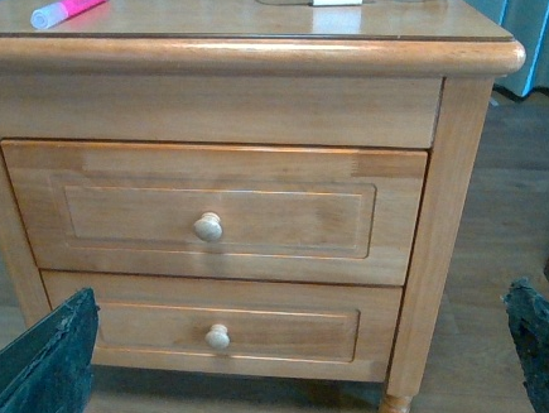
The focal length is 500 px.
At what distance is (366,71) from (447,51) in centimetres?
5.9

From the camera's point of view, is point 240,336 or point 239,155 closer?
point 239,155

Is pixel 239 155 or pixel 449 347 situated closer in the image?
pixel 239 155

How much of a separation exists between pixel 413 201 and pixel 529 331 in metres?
0.352

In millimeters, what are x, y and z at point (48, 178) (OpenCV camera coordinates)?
(-207, -25, 450)

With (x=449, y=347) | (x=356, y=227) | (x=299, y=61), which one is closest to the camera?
(x=299, y=61)

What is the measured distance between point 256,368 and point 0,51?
413mm

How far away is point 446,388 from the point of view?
0.698 meters

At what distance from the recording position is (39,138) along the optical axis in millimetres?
434

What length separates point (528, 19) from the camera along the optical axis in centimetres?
152.9

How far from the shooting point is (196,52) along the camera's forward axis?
0.370 m

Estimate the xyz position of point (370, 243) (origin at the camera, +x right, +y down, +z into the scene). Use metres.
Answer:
(0.087, 0.033, 0.465)

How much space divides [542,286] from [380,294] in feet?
1.697

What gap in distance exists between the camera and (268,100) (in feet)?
1.302

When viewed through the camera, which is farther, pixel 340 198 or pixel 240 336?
pixel 240 336

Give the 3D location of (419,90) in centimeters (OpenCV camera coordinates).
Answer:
(11.1, -8.9, 38.7)

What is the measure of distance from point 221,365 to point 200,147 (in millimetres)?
280

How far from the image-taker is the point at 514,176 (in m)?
1.200

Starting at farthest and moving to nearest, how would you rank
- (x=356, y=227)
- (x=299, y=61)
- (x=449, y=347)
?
(x=449, y=347) → (x=356, y=227) → (x=299, y=61)

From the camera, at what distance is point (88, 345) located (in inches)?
3.71

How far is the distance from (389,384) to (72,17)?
1.651ft

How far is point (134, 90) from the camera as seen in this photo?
399mm

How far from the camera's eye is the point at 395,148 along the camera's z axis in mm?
419
